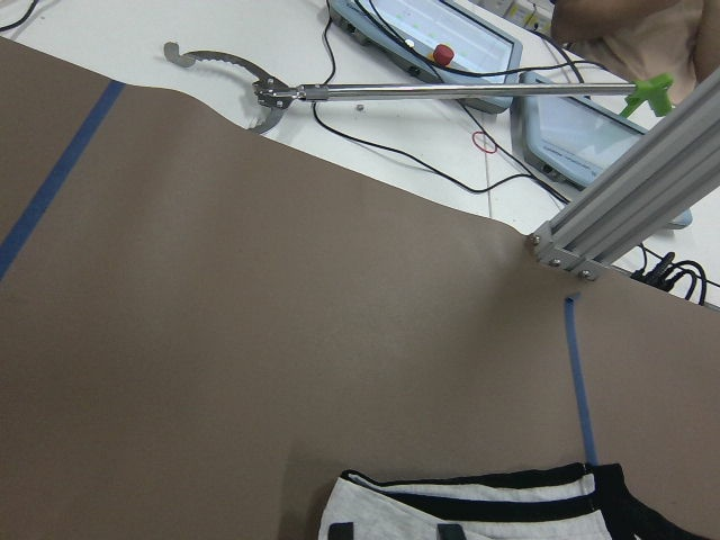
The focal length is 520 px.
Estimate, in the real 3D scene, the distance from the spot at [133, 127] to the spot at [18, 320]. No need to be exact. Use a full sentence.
A straight line from the spot at [133, 127] to the spot at [18, 320] would be 16 cm long.
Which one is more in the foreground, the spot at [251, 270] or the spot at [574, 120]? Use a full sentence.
From the camera's viewpoint, the closer of the spot at [251, 270] and the spot at [574, 120] is the spot at [251, 270].
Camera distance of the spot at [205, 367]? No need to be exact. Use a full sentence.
The spot at [205, 367] sits 30 cm from the camera.
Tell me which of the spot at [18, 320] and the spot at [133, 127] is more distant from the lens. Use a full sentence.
Between the spot at [18, 320] and the spot at [133, 127], the more distant from the lens is the spot at [133, 127].
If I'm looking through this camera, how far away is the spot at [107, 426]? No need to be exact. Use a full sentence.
The distance from the camera to the spot at [107, 426] is 26 cm.
